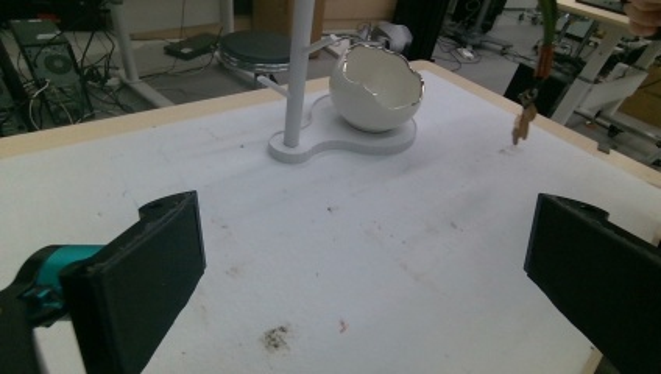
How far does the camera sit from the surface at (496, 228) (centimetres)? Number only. 40.2
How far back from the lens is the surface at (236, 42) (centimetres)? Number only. 125.9
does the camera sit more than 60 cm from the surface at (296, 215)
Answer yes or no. No.
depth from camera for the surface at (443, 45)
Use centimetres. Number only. 317.6
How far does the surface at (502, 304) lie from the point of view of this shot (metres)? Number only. 0.320
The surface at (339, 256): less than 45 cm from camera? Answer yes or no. Yes.
